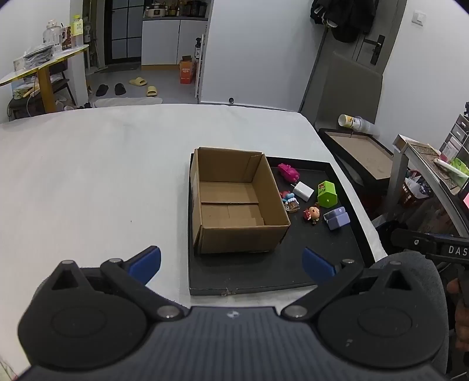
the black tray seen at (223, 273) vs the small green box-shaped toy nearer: the black tray
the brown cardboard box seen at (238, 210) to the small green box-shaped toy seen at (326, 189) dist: 23 centimeters
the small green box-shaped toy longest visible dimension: 7 centimeters
